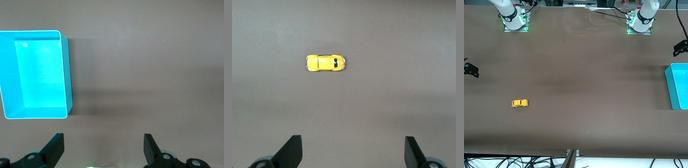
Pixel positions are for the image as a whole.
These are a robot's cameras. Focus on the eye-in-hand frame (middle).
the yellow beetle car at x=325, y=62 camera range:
49.1 centimeters
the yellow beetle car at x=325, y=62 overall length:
11.0 centimeters
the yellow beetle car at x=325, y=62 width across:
4.3 centimeters
